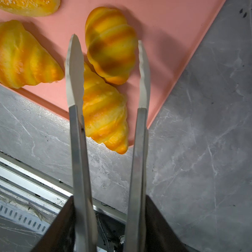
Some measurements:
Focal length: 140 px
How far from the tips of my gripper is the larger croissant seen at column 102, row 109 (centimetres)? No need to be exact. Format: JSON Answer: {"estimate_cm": 11}
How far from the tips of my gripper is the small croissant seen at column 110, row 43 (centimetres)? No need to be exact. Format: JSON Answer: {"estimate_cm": 15}
